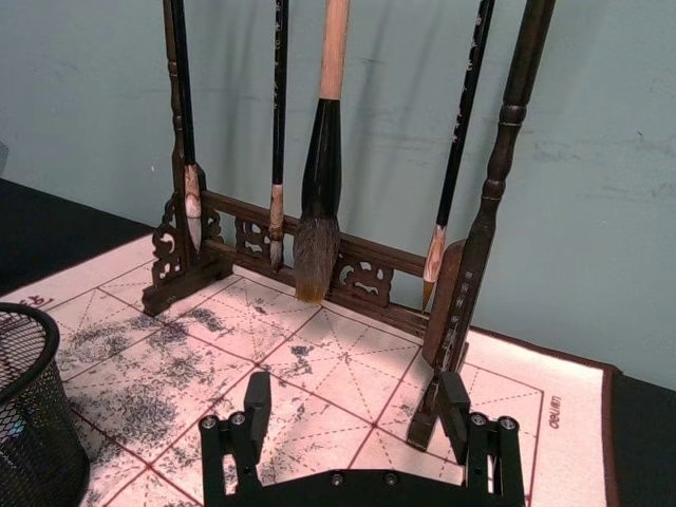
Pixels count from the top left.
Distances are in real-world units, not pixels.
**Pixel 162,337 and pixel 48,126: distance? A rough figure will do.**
44 centimetres.

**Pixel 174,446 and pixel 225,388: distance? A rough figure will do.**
5 centimetres.

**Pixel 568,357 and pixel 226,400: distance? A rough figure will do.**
29 centimetres.

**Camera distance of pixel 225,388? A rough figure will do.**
31 centimetres.

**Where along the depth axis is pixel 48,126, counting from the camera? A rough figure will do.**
59 centimetres.

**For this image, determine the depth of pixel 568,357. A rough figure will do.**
36 centimetres.

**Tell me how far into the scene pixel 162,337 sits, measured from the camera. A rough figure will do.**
35 centimetres.

